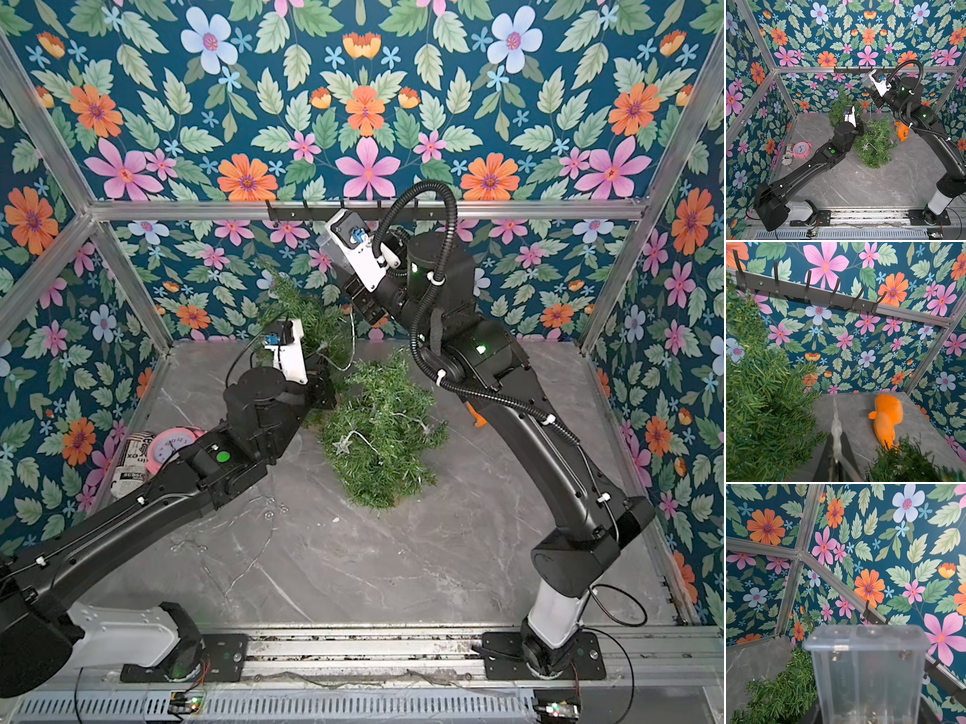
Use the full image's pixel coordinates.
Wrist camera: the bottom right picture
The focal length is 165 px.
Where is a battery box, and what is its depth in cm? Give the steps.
Pixel: (866, 673)
Endpoints: (817, 691), (920, 693)
Span in pixels = √((920 - 817)² + (693 - 691)²) = 103 px
Real span ≈ 4.7 cm
Depth = focal length · real span / span in pixels = 165 · 4.7 / 103 = 7.5 cm
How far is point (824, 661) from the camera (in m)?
0.071
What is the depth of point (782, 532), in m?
0.603
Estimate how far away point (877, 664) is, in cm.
7.1
